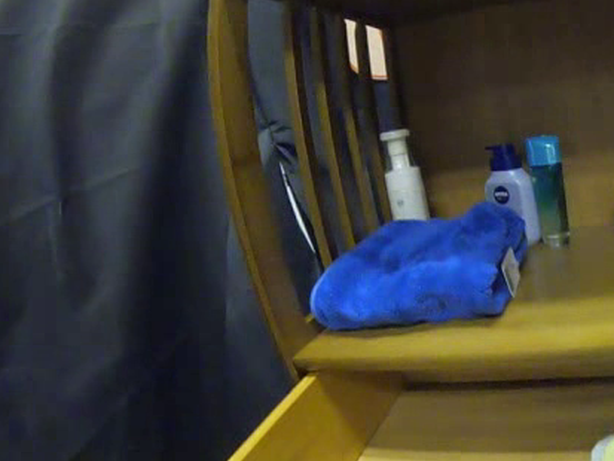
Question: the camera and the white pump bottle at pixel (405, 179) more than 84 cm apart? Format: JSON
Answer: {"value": false}

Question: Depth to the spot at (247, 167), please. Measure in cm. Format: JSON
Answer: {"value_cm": 38.1}

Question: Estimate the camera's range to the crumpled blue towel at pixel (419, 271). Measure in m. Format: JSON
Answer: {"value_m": 0.369}

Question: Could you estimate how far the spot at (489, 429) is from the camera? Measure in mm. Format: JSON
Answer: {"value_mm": 378}

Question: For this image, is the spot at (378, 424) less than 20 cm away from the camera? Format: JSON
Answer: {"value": false}

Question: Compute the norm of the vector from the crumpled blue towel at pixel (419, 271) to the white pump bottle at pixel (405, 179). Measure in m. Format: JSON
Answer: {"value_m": 0.233}

